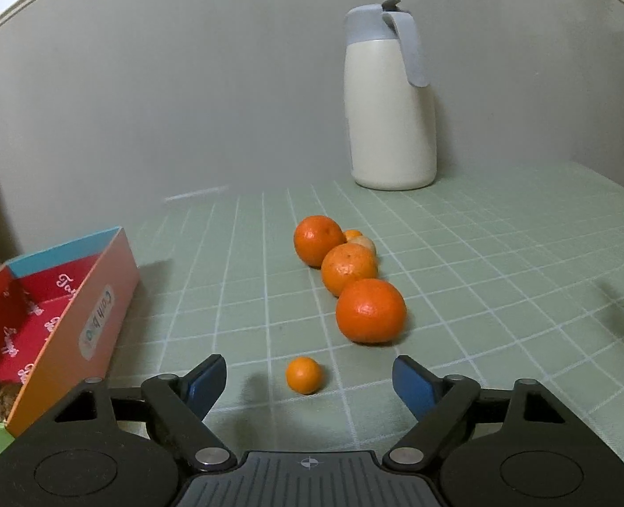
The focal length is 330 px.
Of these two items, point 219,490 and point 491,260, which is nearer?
point 219,490

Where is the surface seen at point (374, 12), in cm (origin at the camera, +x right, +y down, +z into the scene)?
(8.2, -32.5, 35.2)

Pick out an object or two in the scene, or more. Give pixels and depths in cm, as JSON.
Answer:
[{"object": "small orange fruit", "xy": [304, 374], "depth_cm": 16.1}, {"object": "red box", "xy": [44, 312], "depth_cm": 26.9}, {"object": "grey lid", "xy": [366, 26], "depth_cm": 36.8}]

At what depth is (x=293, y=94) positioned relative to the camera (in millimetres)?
509

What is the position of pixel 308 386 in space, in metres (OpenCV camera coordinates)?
(-0.002, 0.068, 0.162)

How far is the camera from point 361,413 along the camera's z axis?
15.0 cm

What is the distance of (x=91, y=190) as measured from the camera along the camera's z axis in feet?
1.729

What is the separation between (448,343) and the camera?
0.608ft

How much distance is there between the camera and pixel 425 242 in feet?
1.016

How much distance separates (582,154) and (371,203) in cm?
64.0

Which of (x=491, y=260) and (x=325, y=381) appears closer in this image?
(x=325, y=381)

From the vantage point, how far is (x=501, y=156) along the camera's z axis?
58.2cm

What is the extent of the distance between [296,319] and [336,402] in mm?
80

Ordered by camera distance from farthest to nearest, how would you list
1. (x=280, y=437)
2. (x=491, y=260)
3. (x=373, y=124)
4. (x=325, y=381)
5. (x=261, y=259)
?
(x=373, y=124)
(x=261, y=259)
(x=491, y=260)
(x=325, y=381)
(x=280, y=437)

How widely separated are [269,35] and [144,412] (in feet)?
1.834

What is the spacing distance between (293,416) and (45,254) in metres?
0.316

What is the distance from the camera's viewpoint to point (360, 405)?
0.155 meters

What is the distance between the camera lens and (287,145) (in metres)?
0.543
